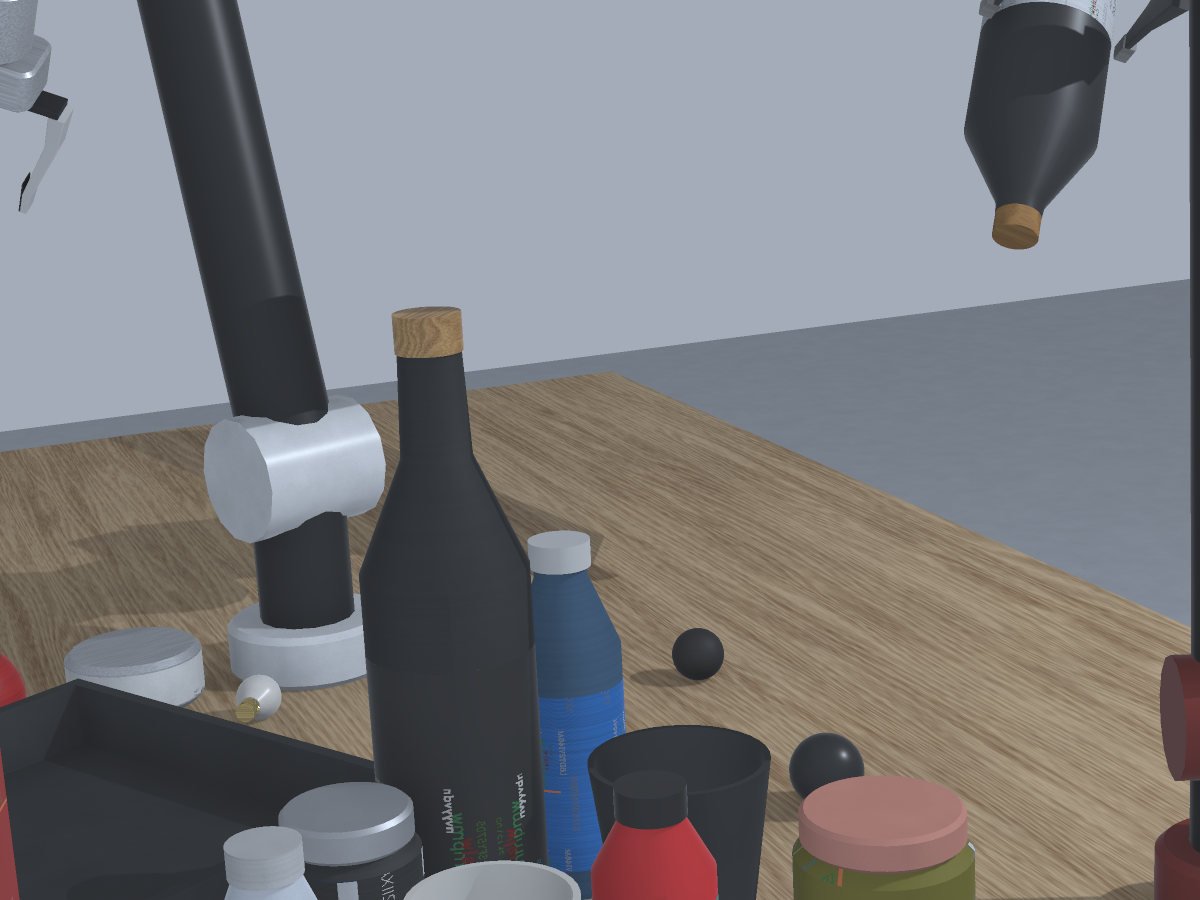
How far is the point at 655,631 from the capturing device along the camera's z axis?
1.402 m

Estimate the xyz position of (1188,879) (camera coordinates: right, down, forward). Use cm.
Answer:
(26.5, 19.3, 93.9)

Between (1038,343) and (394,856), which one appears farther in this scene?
(1038,343)

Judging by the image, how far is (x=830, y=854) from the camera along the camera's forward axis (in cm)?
84.4

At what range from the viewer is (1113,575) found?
12.274 feet

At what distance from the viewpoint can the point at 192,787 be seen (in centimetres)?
117.1

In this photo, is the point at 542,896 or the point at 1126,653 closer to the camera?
the point at 542,896

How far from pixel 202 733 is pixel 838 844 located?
18.05 inches

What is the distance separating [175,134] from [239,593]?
1.236 feet

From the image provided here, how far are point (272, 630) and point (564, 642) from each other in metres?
0.397

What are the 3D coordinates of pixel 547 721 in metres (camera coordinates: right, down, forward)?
(-0.025, 0.129, 0.996)

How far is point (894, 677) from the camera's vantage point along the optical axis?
1294mm

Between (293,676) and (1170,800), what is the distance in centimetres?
54.3

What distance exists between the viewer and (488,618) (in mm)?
898

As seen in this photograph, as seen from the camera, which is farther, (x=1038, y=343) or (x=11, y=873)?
(x=1038, y=343)

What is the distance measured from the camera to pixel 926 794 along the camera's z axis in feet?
2.872

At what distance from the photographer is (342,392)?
18.496 ft
